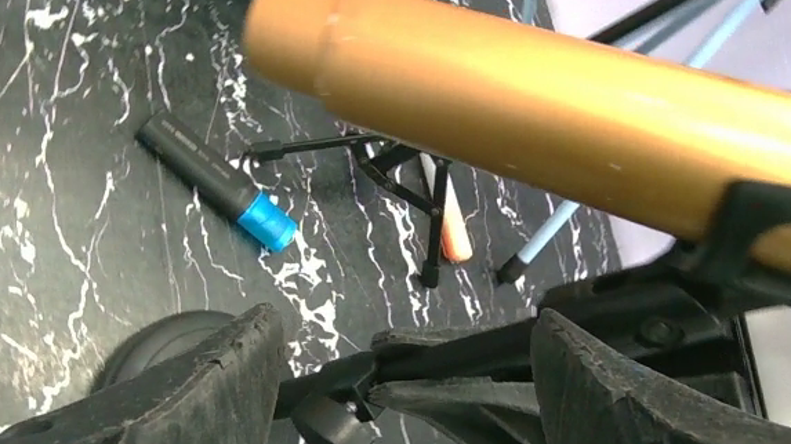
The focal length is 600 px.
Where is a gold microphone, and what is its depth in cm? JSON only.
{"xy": [630, 133], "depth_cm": 10.9}
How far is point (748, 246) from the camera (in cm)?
11.1
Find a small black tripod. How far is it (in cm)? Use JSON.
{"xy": [268, 150], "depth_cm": 37.9}
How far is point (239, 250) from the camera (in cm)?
36.0
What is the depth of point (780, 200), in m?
0.10
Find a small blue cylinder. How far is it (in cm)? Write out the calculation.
Pixel: (264, 219)
Opposite edges: (249, 206), (291, 242)
Size in pixels = sqrt((291 - 249)^2 + (242 - 206)^2) = 55 px
Physical size: about 3.3 cm
Distance from the camera = focal length * physical size / size in pixels = 600 * 3.3 / 55 = 36.0 cm
